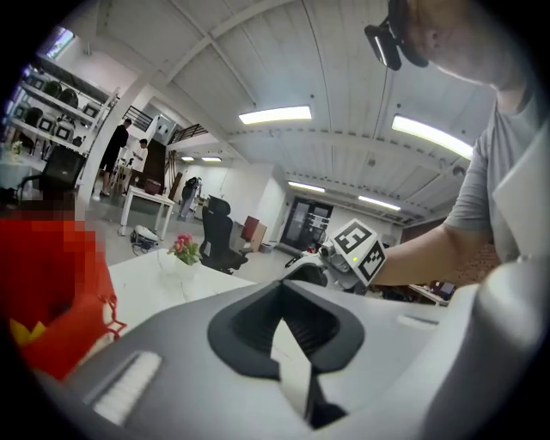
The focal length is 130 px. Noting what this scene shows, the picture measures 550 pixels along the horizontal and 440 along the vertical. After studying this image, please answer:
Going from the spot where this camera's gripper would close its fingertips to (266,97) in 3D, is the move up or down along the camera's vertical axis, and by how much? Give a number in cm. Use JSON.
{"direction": "up", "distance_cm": 202.2}

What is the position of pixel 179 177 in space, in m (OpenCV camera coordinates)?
(-3.485, -1.398, 3.780)

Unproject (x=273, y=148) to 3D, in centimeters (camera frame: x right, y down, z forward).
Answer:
(-14.0, -180.9, 315.6)

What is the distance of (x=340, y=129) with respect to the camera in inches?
72.48

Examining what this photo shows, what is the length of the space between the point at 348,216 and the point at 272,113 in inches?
169.82

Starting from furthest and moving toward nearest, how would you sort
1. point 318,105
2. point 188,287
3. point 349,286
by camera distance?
point 318,105, point 188,287, point 349,286

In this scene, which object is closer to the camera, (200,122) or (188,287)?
(188,287)

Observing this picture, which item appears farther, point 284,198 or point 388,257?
point 284,198

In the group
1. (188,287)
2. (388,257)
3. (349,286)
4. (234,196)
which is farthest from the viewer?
(234,196)

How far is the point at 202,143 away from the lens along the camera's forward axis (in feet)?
11.52

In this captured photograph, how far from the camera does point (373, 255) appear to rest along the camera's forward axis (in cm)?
16.6

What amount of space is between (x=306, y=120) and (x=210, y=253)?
99.60 inches

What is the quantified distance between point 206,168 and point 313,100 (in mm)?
4699

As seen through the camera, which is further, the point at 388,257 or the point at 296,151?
the point at 296,151

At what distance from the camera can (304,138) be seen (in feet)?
7.20

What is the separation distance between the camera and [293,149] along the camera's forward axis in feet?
9.84

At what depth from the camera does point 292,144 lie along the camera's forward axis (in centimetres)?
280.8

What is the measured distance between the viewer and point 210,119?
2.50 metres

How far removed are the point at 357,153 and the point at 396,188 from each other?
1606 mm

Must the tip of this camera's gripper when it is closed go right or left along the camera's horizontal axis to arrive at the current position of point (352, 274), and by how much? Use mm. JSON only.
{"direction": "right", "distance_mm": 105}

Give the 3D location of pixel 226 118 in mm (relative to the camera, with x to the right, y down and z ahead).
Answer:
(-1203, -2274, 2426)

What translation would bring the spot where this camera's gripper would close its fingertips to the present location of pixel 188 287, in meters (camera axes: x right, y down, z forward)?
(-0.304, 0.177, 0.235)

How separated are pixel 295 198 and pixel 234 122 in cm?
342.0

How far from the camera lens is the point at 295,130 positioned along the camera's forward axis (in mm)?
2283

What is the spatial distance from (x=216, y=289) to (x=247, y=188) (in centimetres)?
387.8

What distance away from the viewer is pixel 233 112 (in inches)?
86.18

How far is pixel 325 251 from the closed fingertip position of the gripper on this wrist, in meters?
0.14
